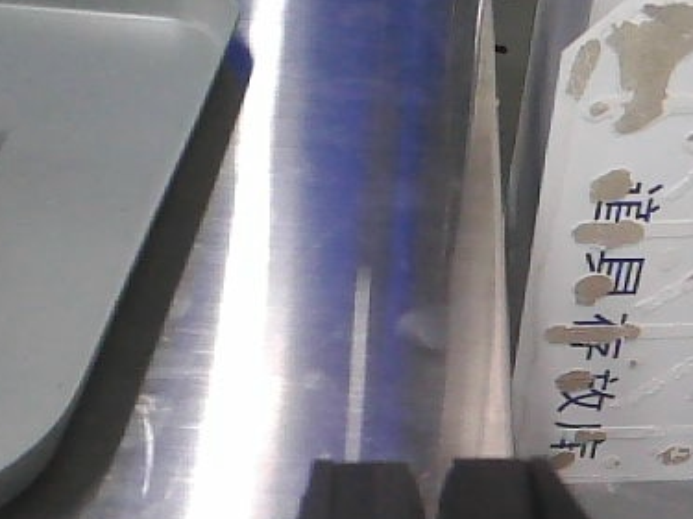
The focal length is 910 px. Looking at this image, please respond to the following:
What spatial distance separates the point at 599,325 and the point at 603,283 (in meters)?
0.062

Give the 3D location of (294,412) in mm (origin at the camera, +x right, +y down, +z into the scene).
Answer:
(-13, 38, 230)

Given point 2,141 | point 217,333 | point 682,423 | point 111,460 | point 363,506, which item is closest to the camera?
point 363,506

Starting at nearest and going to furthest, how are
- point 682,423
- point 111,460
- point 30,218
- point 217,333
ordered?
1. point 111,460
2. point 217,333
3. point 30,218
4. point 682,423

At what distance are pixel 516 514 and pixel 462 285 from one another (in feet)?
0.550

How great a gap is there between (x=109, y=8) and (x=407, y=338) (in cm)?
22.0

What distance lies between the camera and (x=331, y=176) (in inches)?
12.03

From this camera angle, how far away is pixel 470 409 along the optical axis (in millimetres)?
229

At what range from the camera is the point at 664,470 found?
1158 mm

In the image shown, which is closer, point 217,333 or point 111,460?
point 111,460

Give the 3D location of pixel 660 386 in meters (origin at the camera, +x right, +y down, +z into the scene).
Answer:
(0.375, 0.153, 1.063)

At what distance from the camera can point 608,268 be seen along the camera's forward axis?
37.52 inches

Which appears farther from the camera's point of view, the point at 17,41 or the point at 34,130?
the point at 17,41

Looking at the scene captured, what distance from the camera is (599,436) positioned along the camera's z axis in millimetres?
1118

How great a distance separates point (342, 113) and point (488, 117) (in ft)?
0.176

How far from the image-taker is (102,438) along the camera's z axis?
0.739ft

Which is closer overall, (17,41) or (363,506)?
(363,506)

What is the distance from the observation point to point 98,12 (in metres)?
0.390

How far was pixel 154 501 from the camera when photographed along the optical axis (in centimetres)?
21.2

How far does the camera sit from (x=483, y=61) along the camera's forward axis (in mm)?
373

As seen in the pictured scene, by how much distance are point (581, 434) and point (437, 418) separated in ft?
3.103

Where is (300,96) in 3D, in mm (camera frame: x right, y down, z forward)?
(-17, -61, 350)

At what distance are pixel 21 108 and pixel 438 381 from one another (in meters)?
0.186
